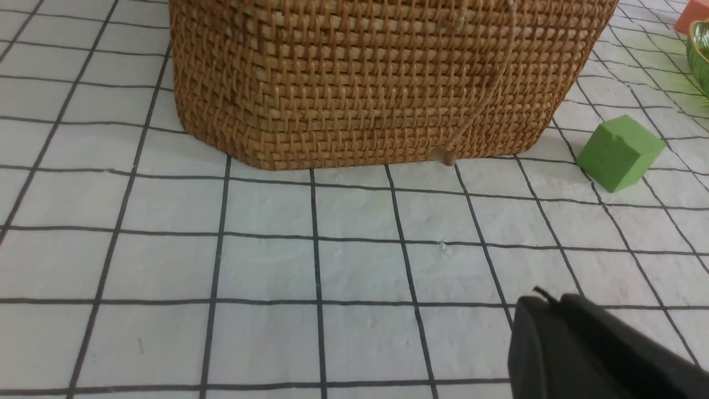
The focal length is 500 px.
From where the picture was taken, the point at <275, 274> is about 244 mm away.
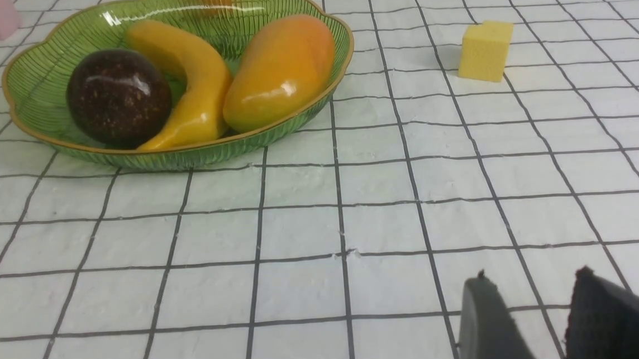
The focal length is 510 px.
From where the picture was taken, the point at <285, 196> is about 317 mm away.
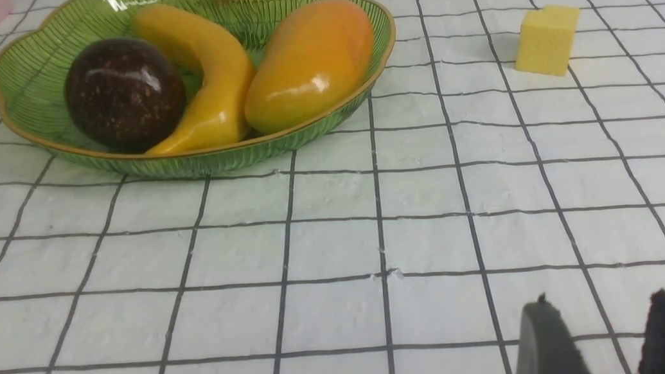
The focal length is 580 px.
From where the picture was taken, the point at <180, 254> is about 299 mm away.
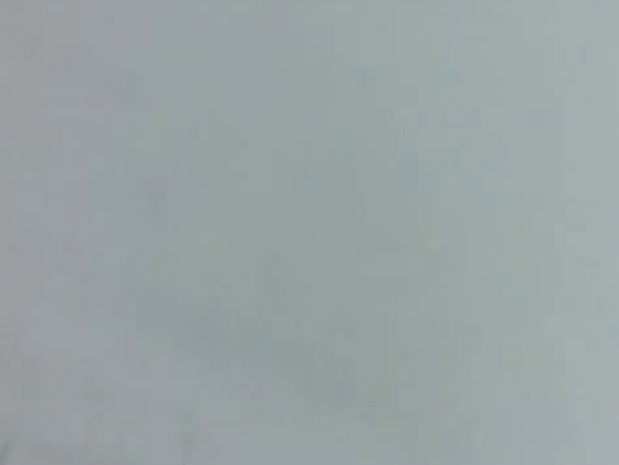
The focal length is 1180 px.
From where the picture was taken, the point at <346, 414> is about 711 mm away.
